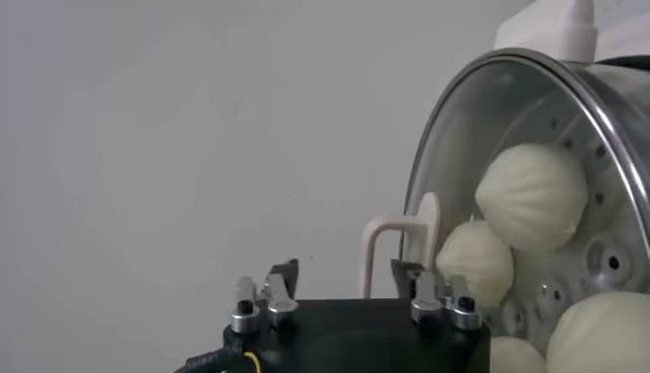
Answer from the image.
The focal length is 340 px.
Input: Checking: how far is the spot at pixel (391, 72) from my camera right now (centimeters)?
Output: 51.3
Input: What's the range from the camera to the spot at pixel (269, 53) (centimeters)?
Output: 50.4
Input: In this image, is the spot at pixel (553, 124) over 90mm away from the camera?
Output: Yes
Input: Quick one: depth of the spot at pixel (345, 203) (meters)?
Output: 0.525
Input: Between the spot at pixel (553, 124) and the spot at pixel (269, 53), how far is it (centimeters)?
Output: 40.3
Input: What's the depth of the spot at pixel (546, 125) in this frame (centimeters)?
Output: 22.7
